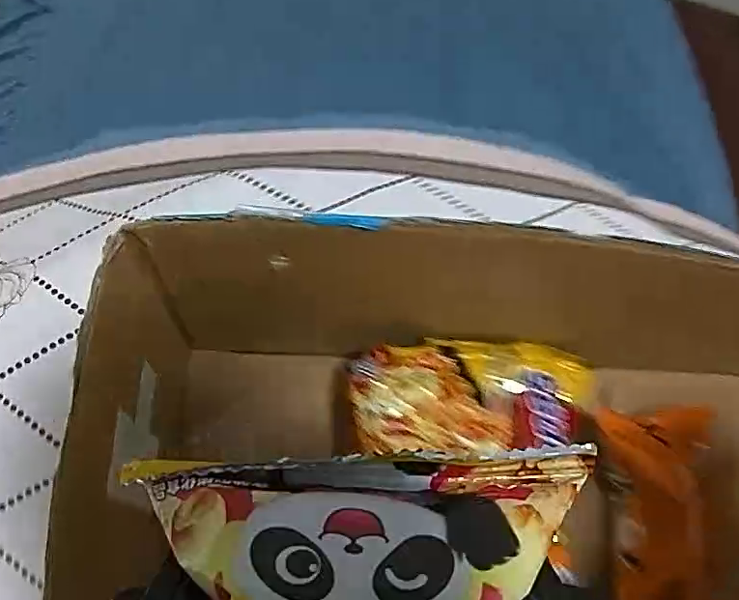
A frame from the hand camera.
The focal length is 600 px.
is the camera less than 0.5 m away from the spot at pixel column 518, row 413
Yep
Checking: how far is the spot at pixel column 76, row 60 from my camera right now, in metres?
0.771
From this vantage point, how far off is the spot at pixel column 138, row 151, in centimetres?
33.2
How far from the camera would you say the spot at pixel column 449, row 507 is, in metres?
0.085
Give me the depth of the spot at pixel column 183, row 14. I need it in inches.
31.5
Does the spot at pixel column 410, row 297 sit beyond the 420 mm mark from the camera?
Nope
